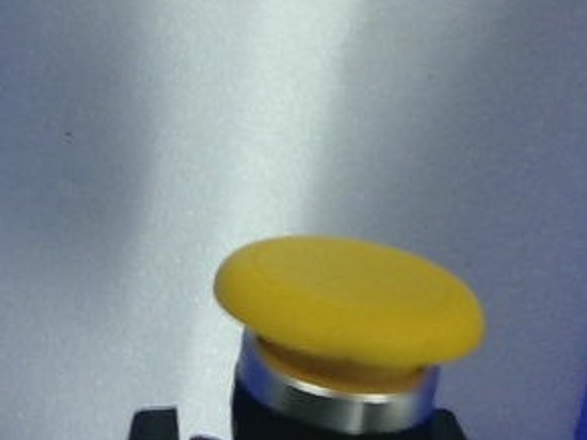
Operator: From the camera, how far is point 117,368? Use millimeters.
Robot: Around 239 millimeters.
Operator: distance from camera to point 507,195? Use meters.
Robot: Somewhere near 0.230 meters.
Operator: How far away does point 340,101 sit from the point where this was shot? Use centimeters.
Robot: The camera is 22.3 centimeters from point 340,101.
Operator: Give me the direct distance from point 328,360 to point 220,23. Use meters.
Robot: Estimated: 0.104 meters.
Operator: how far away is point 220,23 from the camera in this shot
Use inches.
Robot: Somewhere near 8.6 inches.
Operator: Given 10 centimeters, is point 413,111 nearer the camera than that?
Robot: No
